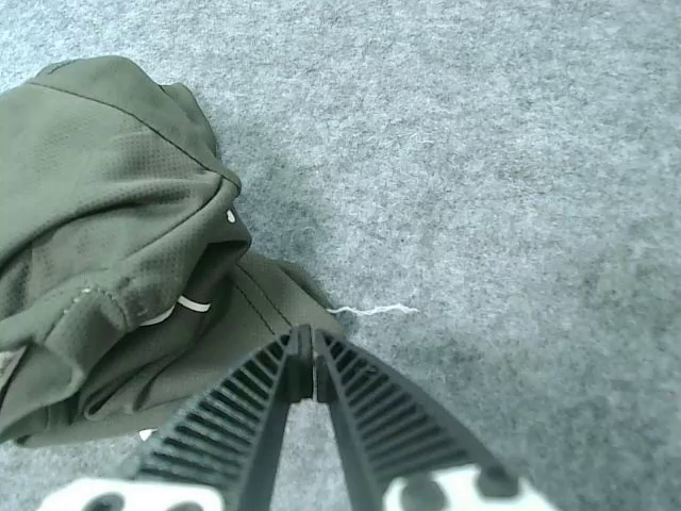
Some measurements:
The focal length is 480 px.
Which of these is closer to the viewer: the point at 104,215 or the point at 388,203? point at 104,215
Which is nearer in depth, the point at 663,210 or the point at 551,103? point at 663,210
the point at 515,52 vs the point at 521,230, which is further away point at 515,52
